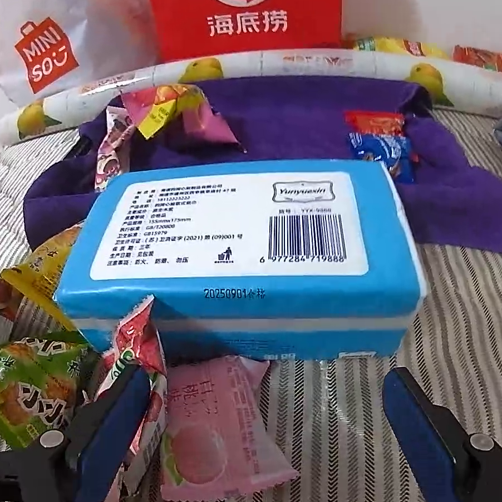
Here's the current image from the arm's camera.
If this photo were printed and then turned round through a full circle, which side would the purple towel at x=454, y=204 be on, left or right? Format: JSON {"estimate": "right"}
To centre the purple towel at x=454, y=204 in a zoomed-in view, which direction should the image itself be dragged, right or left? Format: JSON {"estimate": "left"}
